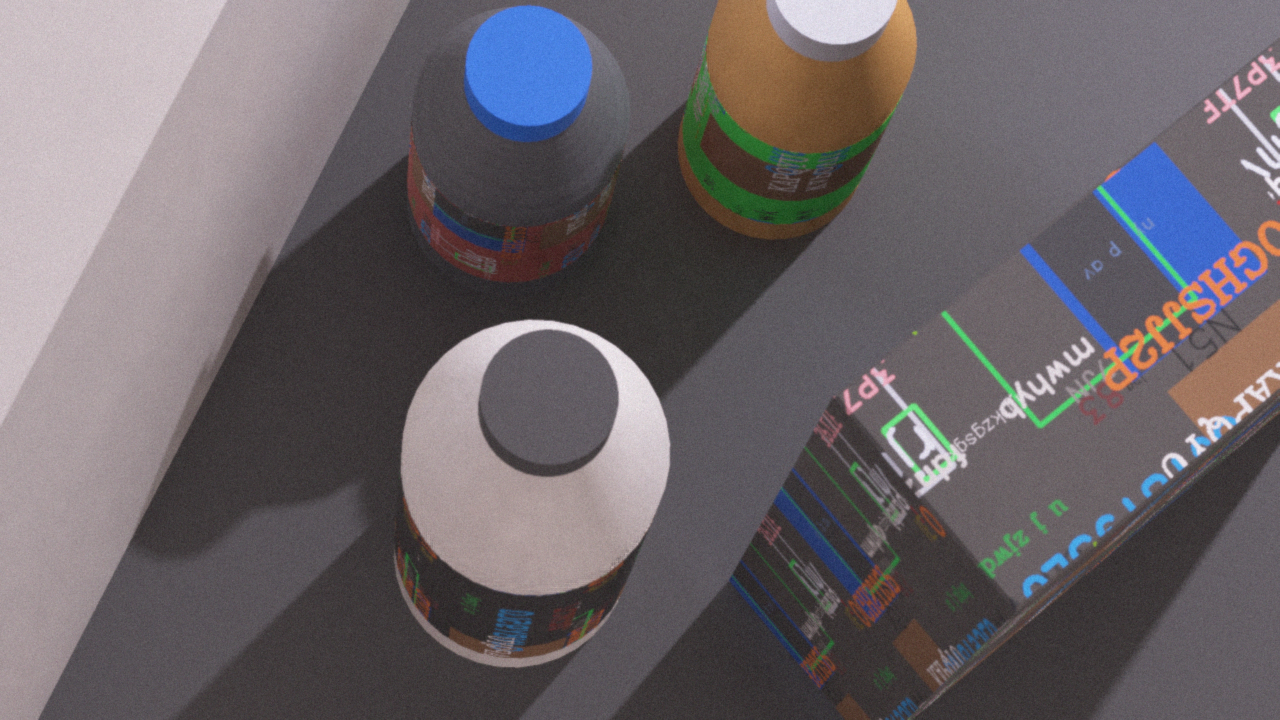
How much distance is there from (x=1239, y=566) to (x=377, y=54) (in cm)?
26.6

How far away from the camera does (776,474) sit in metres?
0.984

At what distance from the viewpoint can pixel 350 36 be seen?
0.933 meters

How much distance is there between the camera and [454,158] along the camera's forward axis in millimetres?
908

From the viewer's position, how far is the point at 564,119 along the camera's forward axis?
888 mm

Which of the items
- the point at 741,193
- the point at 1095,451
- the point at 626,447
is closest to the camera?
the point at 1095,451

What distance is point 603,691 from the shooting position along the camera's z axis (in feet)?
3.171

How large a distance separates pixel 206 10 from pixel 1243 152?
22.1cm

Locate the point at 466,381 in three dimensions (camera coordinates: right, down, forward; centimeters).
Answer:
(-3.9, 0.5, 83.6)

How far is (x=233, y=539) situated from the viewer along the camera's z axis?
968 mm

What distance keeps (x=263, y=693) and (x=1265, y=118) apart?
31.4 centimetres

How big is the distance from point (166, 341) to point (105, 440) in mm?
32

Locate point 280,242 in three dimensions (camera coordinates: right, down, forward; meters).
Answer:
(-0.094, -0.031, 0.981)

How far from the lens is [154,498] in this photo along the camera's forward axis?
3.180 ft

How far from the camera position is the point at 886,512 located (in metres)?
0.798

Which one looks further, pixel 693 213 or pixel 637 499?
pixel 693 213
